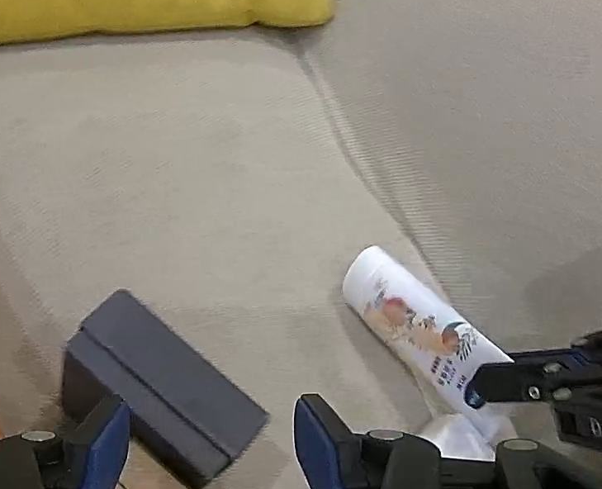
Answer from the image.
distance camera to the beige sofa seat at pixel <196, 175>: 15 inches
distance between the dark grey rectangular case at pixel <163, 382> and the white tube at pixel <419, 324>: 6 inches
farther from camera (the white tube at pixel <419, 324> vs the dark grey rectangular case at pixel <163, 382>): the white tube
